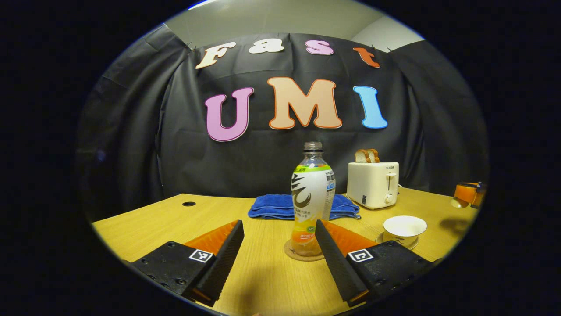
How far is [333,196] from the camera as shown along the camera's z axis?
18.3 centimetres

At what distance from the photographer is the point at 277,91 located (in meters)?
0.622

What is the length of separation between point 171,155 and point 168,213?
43.8 centimetres

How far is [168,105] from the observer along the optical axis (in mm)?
592

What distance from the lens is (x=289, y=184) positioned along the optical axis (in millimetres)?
694

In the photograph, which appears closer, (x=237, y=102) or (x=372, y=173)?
(x=372, y=173)

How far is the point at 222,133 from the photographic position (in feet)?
2.258

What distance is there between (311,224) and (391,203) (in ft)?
1.251

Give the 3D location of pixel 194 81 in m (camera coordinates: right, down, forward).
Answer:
(-0.582, -0.599, 0.666)

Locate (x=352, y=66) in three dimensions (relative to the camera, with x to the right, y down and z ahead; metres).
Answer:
(0.469, -0.702, 0.639)

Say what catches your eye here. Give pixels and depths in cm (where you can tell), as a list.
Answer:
- uncovered teacup (404, 229)
- blue towel (280, 206): 42.0 cm
- water bottle (312, 199)

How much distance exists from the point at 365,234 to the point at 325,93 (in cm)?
71.9

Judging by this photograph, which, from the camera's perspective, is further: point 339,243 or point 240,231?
point 240,231

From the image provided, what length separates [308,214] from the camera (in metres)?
0.180

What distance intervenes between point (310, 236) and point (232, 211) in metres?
0.334

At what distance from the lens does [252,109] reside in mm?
658

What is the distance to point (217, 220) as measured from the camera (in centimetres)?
35.1

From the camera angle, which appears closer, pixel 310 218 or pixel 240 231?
pixel 240 231
